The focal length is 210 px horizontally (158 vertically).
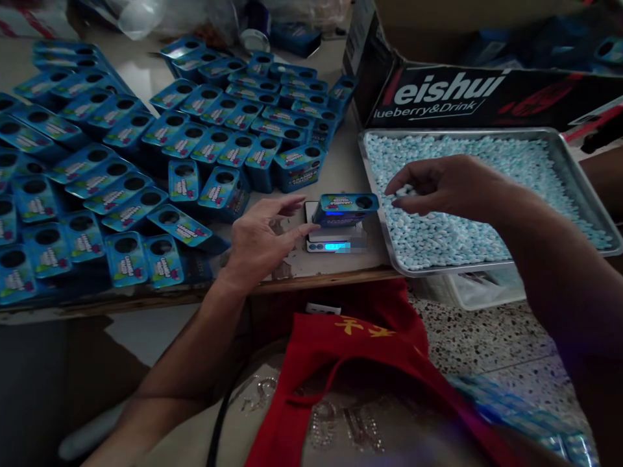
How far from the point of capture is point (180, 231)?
263 mm

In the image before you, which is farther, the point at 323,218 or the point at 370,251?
the point at 370,251

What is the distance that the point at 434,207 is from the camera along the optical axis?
202 millimetres

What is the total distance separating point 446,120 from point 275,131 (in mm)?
360

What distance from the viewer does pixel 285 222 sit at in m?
0.373

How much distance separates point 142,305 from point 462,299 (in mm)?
1031

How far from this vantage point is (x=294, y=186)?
1.244ft

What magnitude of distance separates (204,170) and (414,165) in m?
0.279

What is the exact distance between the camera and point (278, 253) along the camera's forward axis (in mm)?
236

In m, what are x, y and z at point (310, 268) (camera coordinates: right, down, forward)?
(-0.001, 0.080, 0.354)

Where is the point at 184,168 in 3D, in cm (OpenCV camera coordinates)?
(-18.5, -12.6, 30.9)

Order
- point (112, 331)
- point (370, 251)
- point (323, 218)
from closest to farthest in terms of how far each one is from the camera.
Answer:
point (323, 218)
point (370, 251)
point (112, 331)

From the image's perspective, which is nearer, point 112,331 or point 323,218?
point 323,218

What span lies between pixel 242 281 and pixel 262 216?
97mm

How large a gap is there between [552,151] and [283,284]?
73.1cm

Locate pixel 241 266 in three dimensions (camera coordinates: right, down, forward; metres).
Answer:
(-0.075, 0.047, 0.224)

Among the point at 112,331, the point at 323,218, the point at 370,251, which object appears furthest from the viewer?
the point at 112,331

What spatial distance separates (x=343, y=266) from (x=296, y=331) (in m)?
0.153

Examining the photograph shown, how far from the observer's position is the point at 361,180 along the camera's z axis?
431mm

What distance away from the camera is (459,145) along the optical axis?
46.2cm

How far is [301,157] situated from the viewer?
0.314 metres

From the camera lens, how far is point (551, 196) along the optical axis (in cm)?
45.6

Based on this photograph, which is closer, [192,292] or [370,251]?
[192,292]
